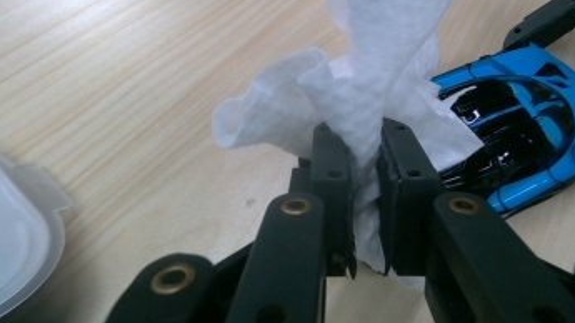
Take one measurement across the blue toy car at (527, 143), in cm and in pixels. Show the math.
Actual size: about 6.4 cm
Edges: (491, 57), (549, 195)
Apparent size = sqrt((549 - 491)^2 + (195 - 57)^2) = 150 px
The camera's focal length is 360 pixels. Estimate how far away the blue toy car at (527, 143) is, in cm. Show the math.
Distance from the camera = focal length * actual size / apparent size = 360 * 6.4 / 150 = 15.4 cm
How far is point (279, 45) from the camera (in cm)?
18.8
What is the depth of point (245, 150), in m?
0.16
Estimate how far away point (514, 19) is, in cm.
21.7
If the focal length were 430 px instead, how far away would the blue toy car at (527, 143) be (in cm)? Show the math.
Distance from the camera = focal length * actual size / apparent size = 430 * 6.4 / 150 = 18.3 cm
